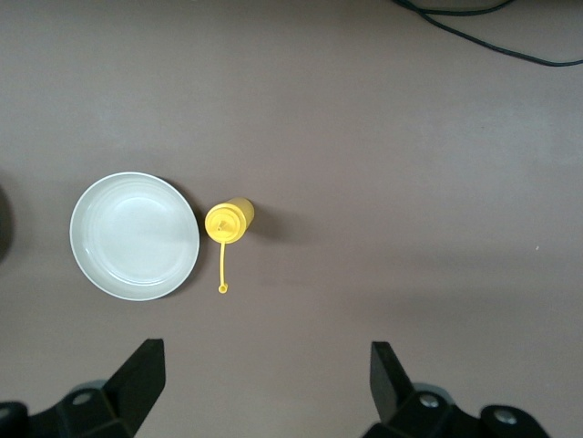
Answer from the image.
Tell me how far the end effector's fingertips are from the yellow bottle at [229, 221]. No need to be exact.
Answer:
25 centimetres
